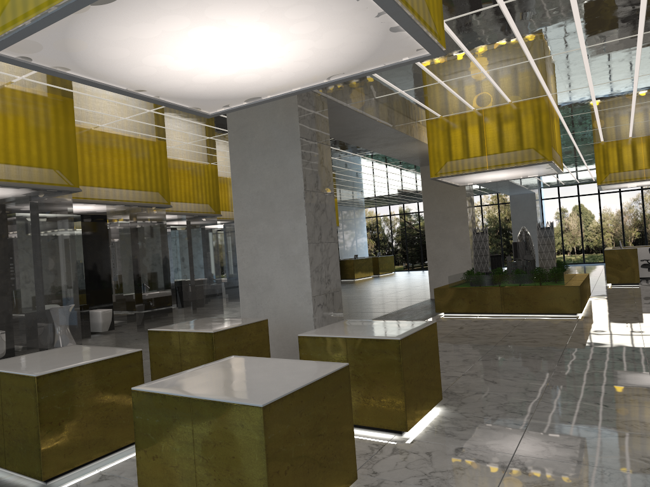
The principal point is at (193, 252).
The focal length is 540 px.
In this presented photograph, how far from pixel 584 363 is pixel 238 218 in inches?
256

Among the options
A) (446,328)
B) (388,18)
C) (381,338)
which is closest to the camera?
(388,18)

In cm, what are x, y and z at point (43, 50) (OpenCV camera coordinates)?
(-133, -180, 484)

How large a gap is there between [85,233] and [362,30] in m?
14.0

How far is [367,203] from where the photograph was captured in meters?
44.8

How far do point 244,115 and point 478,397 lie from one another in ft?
21.4

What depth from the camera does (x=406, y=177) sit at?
29.5m

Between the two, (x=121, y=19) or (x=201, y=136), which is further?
(x=201, y=136)

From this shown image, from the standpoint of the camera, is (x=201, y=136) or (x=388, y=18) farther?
(x=201, y=136)

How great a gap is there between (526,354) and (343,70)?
7.37 meters

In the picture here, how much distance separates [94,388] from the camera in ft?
19.5

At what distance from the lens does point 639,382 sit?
25.5 ft

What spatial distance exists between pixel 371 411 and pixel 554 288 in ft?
37.2

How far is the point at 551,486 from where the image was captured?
4.74 m

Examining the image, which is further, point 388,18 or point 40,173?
point 40,173

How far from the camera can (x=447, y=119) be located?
624 inches

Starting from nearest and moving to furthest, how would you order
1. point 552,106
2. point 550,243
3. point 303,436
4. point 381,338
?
point 303,436 < point 381,338 < point 552,106 < point 550,243

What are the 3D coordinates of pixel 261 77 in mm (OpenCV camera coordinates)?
(755, -1921, 5973)

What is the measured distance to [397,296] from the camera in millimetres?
23849

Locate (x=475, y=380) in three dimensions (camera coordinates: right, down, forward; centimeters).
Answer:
(443, 203, 851)

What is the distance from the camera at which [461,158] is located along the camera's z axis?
51.4 feet

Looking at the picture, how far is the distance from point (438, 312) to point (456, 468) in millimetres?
12260

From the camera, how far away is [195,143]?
1725cm
